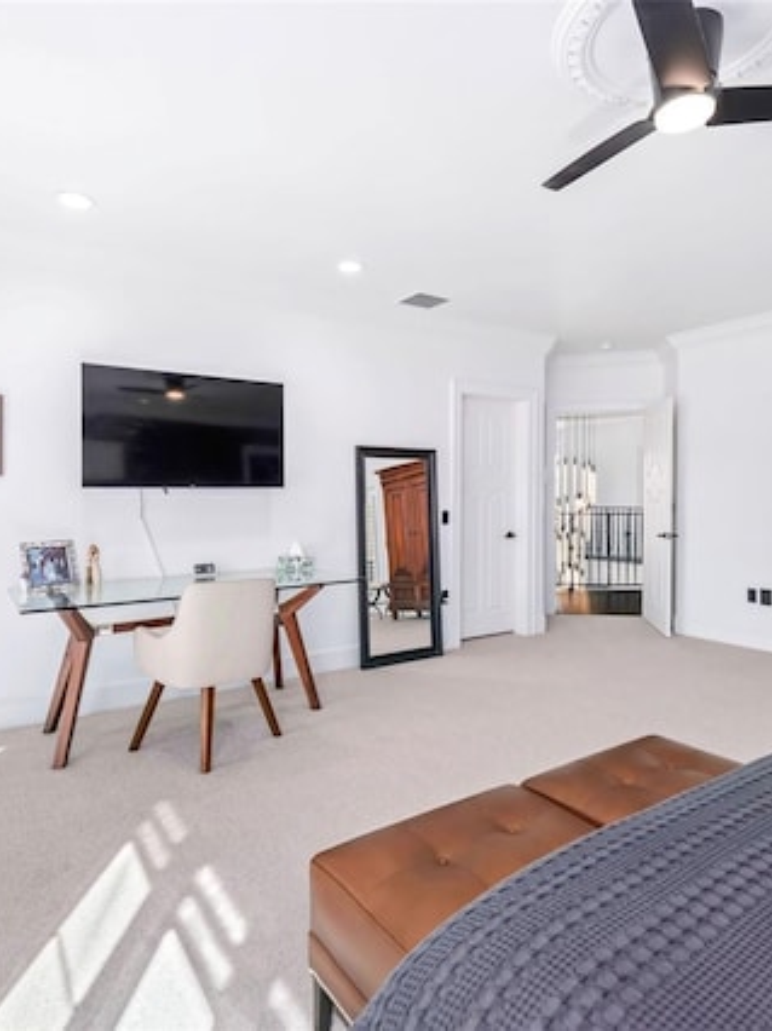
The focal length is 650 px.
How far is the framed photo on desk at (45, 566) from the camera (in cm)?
320.7
